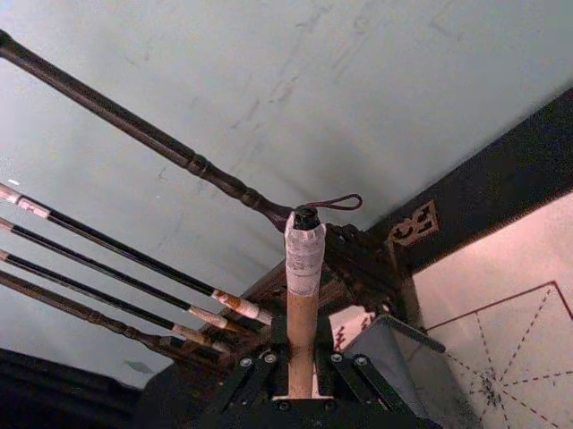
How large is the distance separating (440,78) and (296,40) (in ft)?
0.383

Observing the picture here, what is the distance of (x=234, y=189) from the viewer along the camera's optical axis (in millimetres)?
230

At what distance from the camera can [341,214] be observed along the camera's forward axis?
15.58 inches

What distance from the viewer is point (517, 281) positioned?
224 millimetres

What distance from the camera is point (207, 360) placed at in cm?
40.1

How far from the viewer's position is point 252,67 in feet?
0.947

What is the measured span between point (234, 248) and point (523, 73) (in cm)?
35.0

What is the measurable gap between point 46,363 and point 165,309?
498 millimetres

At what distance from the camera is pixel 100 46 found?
0.949ft

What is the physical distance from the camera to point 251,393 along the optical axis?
126mm

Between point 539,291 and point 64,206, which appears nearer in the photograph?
point 539,291

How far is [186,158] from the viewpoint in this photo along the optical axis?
0.715 feet

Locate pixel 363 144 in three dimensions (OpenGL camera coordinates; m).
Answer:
(0.073, 0.066, -0.328)

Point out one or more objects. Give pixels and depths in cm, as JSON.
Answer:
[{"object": "handle", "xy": [302, 326], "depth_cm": 14.8}]

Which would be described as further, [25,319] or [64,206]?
[25,319]

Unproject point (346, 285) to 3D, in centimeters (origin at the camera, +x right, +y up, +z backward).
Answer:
(4.3, -4.9, -24.6)

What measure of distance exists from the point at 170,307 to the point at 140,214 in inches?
8.70

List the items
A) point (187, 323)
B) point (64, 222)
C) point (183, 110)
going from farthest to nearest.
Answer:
point (187, 323), point (183, 110), point (64, 222)
